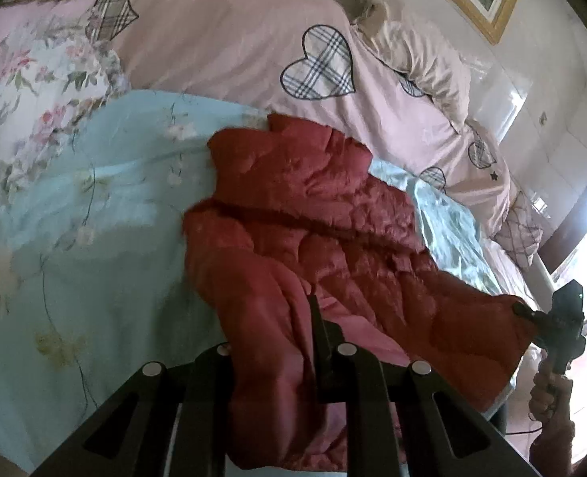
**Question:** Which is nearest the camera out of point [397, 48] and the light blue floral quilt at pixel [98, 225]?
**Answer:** the light blue floral quilt at pixel [98, 225]

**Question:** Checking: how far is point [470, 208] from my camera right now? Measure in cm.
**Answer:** 85.9 centimetres

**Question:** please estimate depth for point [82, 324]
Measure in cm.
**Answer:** 16.9 centimetres

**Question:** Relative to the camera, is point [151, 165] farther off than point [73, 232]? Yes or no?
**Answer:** yes

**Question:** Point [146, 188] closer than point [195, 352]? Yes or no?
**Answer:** no

